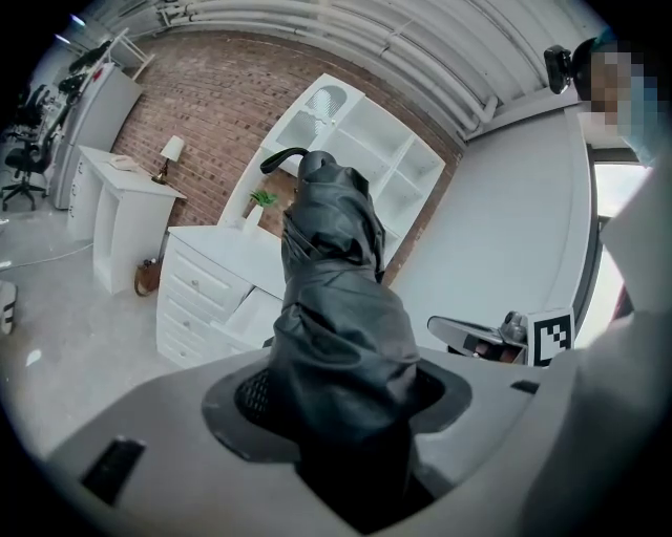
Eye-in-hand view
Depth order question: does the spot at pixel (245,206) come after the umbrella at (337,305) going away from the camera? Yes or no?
Yes

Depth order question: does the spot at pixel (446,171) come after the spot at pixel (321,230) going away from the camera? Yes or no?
Yes

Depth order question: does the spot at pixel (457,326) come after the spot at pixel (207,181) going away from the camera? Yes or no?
No

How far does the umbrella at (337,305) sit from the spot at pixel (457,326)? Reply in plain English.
About 7.5 in apart.

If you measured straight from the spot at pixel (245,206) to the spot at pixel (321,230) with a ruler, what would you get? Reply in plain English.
Close to 44.3 in.

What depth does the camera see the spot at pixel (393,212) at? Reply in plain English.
The camera is 45.1 in from the spot at pixel (393,212).

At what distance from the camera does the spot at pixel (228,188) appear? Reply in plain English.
39.1 in.

